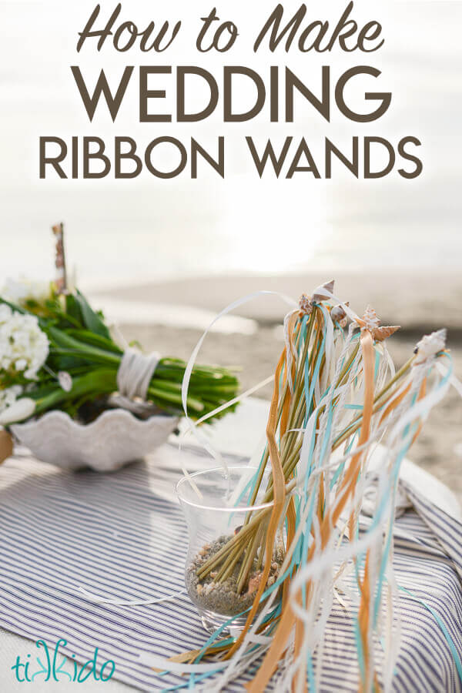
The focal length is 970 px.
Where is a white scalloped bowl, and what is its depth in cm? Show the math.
Position in the image: (93, 438)
Endpoints: (19, 441), (172, 432)
Apparent size = √((172 − 19)² + (441 − 432)²) = 153 px
True size ≈ 21.6 cm
Distance = focal length × true size / apparent size = 970 × 21.6 / 153 = 136.9 cm
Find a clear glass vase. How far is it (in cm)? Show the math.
Position in the image: (213, 532)
Endpoints: (221, 467), (224, 631)
Apparent size = √((224 − 221)² + (631 − 467)²) = 164 px
True size ≈ 16.5 cm
Distance = focal length × true size / apparent size = 970 × 16.5 / 164 = 97.6 cm
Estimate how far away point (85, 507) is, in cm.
130.8
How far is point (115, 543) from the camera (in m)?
1.199
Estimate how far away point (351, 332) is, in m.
0.932
